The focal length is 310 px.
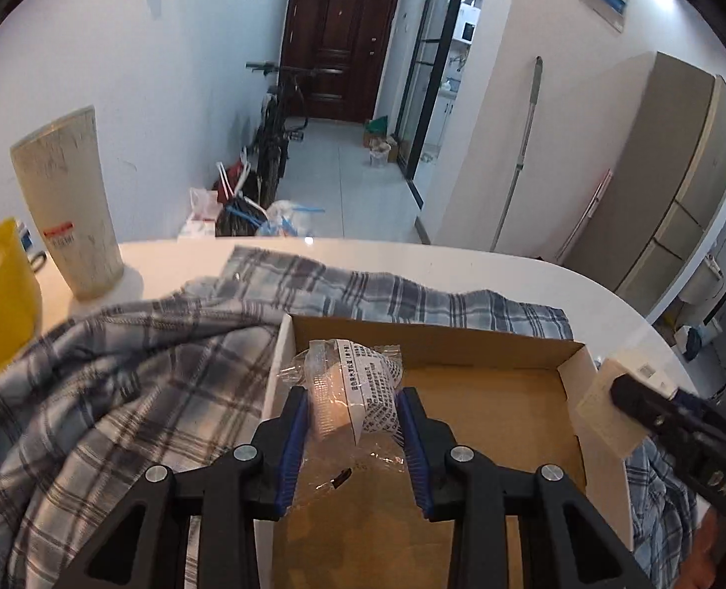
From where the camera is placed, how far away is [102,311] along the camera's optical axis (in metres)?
0.145

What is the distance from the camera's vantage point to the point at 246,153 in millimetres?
1829

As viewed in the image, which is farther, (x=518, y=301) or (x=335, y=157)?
(x=335, y=157)

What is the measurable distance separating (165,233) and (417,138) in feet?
6.324

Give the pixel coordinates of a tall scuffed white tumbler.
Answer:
[68,204]

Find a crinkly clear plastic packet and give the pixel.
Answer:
(348, 384)

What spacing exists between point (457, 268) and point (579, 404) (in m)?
0.212

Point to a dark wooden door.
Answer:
[339, 46]

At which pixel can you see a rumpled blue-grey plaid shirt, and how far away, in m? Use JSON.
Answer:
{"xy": [104, 378], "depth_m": 0.137}

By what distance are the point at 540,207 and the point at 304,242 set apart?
1519 mm

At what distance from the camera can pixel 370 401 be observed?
0.326 feet

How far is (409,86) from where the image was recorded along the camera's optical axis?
2.259 m

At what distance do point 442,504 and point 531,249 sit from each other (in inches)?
71.82

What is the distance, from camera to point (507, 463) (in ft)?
0.556

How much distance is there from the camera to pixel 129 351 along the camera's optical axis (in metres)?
0.151

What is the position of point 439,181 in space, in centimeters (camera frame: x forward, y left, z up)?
(150.5, -40.3, 60.0)

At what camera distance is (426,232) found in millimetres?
1665

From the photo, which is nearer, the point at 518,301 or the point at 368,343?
the point at 368,343

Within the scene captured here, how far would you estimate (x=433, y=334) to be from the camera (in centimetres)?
19.5

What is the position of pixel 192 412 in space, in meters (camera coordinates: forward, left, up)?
(0.159, 0.106, -0.072)

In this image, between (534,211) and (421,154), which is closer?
(534,211)
